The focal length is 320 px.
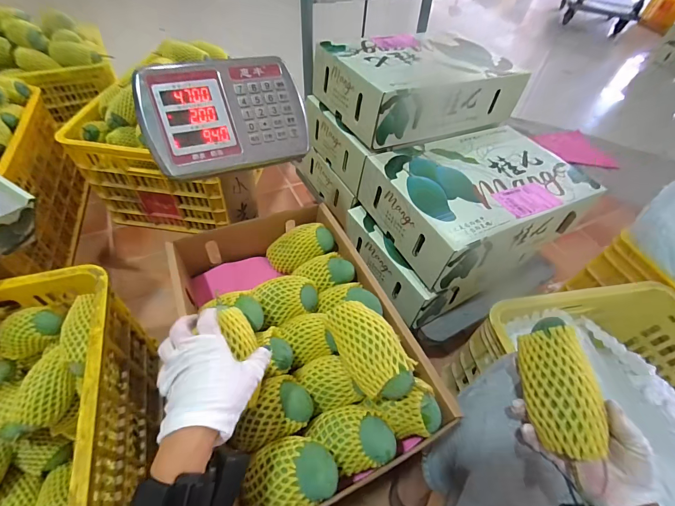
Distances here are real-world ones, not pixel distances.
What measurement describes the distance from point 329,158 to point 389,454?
68.8 centimetres

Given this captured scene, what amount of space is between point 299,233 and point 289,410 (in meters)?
0.295

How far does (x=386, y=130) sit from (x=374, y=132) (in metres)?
0.032

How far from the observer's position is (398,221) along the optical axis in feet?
2.118

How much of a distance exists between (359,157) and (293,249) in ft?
0.906

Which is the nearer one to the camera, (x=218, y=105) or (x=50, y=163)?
(x=218, y=105)

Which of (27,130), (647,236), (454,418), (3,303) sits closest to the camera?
(454,418)

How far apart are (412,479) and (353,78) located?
2.668 ft

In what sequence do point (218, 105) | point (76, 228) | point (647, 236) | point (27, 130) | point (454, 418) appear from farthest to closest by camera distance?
point (76, 228) → point (27, 130) → point (647, 236) → point (218, 105) → point (454, 418)

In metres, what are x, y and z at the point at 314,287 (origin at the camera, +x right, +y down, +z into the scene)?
(-0.037, 0.056, 0.524)

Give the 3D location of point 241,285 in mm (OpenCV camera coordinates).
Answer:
(-168, 57, 563)

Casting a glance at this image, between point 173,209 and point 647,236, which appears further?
point 173,209

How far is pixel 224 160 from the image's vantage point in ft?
1.635

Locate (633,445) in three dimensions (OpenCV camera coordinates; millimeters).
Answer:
(284, 185, 310)

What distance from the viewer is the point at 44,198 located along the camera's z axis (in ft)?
2.856

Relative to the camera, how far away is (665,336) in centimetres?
69.5

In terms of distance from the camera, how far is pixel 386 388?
36.4cm

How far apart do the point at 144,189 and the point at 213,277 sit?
529 millimetres

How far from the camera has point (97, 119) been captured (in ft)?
2.942

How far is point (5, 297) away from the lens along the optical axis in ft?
1.791

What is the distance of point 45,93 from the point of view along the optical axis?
3.462 ft

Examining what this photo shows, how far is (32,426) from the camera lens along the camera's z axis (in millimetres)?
502

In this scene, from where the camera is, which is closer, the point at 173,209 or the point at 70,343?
the point at 70,343
